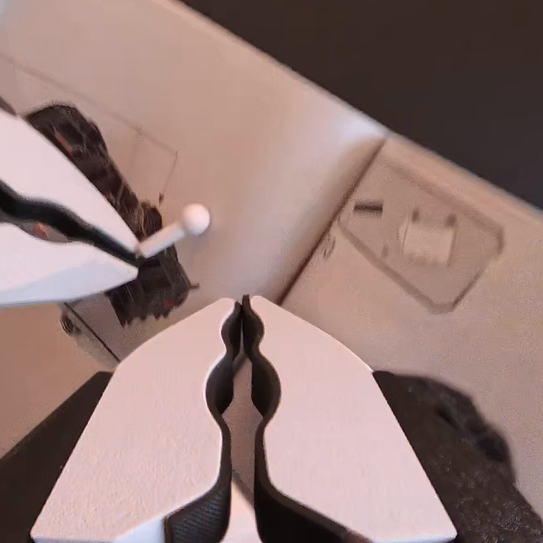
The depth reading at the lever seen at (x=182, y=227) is 16 cm.
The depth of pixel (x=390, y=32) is 14 cm.
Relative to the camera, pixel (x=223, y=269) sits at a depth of 16 cm.
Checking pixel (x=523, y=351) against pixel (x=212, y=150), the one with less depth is pixel (x=523, y=351).
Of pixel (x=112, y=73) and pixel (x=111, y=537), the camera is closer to pixel (x=111, y=537).
